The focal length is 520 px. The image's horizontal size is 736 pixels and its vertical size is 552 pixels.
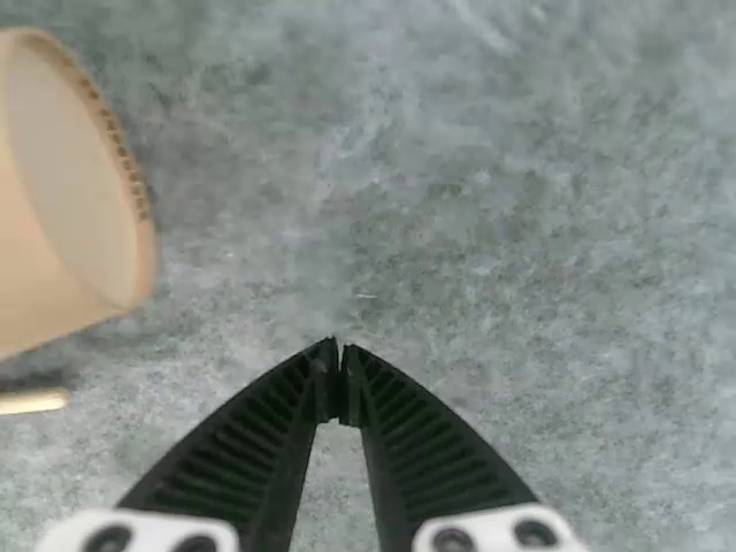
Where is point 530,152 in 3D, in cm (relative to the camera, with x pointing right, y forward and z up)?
(3.9, 12.2, 2.8)

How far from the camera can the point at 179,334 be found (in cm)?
13.6

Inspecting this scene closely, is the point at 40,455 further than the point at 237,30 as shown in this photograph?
Yes

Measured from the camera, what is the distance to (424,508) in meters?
0.082

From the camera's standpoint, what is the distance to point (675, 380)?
138mm

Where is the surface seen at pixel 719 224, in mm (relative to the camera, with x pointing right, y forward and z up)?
(86, 127, 11)

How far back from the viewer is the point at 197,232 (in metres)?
0.129

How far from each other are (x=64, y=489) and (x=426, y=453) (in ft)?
0.376

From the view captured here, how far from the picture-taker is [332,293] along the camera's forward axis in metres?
0.132

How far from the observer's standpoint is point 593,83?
0.387ft

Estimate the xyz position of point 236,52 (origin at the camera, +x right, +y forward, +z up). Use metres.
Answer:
(-0.028, 0.117, 0.049)

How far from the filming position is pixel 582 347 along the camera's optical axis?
13.6 cm

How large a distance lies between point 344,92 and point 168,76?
40mm

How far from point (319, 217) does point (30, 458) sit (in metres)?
0.107

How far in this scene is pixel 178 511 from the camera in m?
0.079

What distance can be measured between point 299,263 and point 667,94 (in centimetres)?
9.4

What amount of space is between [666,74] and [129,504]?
13.6cm

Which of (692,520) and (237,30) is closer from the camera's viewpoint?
(237,30)

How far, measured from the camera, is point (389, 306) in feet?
0.437

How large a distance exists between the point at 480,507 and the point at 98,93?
4.56 inches
